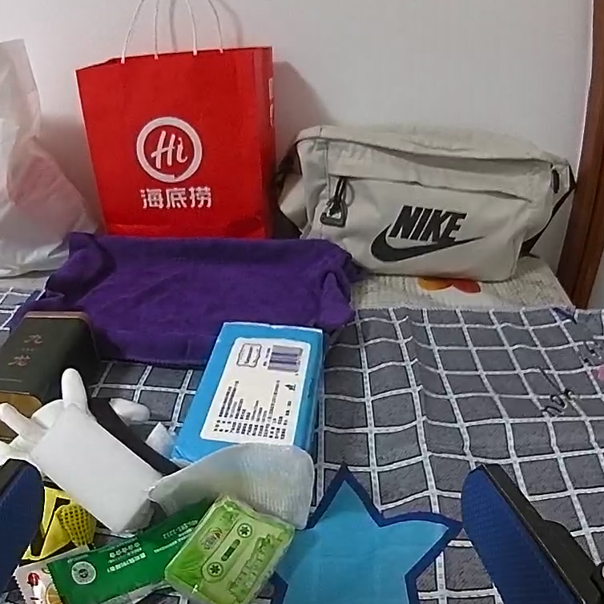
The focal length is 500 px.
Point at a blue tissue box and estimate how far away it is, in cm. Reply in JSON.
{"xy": [259, 387], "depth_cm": 36.7}
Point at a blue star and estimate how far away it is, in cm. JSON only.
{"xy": [348, 571], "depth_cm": 29.1}
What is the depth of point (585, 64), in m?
0.53
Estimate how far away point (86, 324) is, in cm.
45.2
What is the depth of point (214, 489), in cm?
31.9
